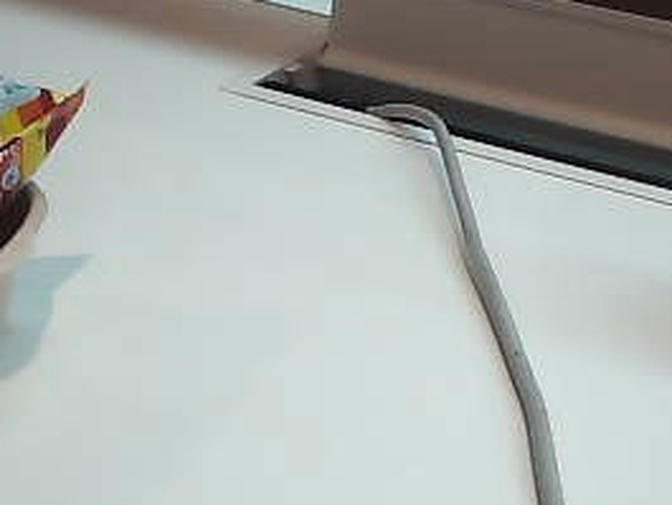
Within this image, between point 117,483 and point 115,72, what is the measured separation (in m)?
0.354

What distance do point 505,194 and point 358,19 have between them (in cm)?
20.3

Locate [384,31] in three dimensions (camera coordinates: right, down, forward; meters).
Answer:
(0.029, -0.131, 0.701)

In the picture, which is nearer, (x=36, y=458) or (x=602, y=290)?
(x=36, y=458)

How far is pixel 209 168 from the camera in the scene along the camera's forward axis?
21.77 inches

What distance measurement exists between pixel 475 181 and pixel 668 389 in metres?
0.180

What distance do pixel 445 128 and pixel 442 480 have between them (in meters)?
0.266

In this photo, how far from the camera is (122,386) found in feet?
1.281

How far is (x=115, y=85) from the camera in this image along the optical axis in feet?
2.096

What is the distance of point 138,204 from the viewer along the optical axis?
515 mm

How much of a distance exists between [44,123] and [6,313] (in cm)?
7.8

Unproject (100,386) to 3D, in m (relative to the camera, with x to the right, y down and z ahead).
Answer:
(-0.079, 0.045, 0.390)

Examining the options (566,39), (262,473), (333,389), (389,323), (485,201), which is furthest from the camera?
(566,39)

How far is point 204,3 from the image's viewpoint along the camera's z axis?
782 mm

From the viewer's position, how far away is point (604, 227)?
0.524 meters

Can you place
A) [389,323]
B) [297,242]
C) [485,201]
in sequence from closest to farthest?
[389,323], [297,242], [485,201]

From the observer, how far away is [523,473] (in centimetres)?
36.1

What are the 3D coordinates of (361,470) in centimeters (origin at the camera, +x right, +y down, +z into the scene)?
(0.8, 6.8, 35.7)

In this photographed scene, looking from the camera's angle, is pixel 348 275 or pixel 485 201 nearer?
pixel 348 275

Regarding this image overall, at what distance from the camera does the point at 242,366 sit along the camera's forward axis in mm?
405

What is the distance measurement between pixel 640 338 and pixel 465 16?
293 mm

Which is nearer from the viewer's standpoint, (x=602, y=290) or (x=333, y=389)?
(x=333, y=389)

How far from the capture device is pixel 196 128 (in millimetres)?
593
